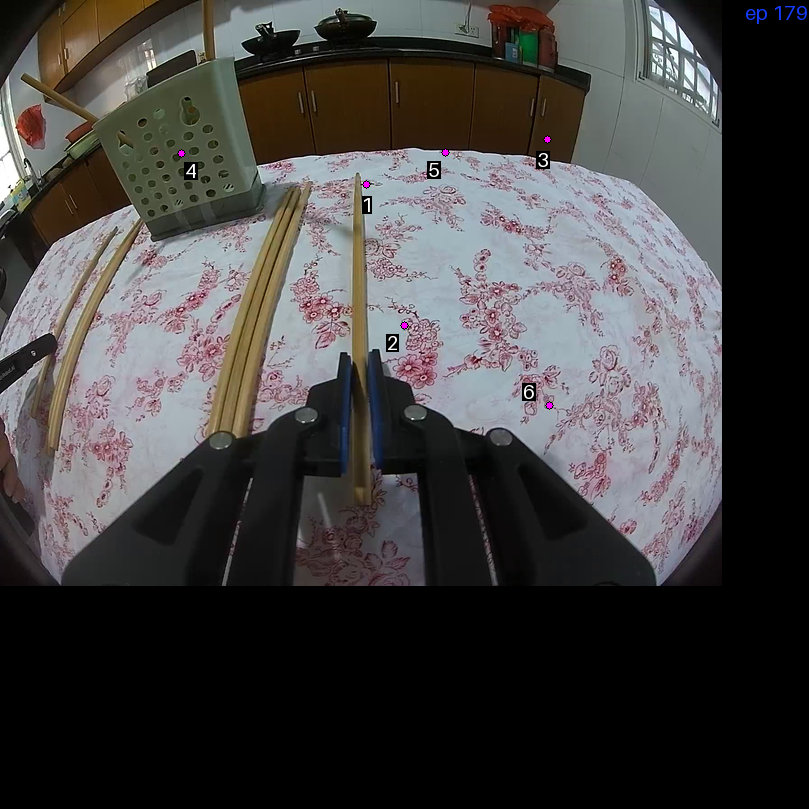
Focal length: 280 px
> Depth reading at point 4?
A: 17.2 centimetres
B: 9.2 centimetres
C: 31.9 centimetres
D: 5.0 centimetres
A: 17.2 centimetres
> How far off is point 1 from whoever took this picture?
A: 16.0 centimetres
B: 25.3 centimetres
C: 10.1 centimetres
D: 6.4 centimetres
B: 25.3 centimetres
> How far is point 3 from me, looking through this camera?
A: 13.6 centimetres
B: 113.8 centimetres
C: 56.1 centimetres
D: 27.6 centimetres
B: 113.8 centimetres
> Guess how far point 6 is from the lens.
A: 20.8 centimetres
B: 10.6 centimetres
B: 10.6 centimetres
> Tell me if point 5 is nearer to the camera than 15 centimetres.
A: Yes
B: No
B: No
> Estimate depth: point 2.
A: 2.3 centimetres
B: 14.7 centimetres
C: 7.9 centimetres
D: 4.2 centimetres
B: 14.7 centimetres
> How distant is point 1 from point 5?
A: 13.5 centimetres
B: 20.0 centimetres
A: 13.5 centimetres
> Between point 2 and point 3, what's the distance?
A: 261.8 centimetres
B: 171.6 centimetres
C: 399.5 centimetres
B: 171.6 centimetres
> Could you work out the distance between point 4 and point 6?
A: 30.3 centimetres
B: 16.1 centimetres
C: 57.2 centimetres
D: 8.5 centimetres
A: 30.3 centimetres
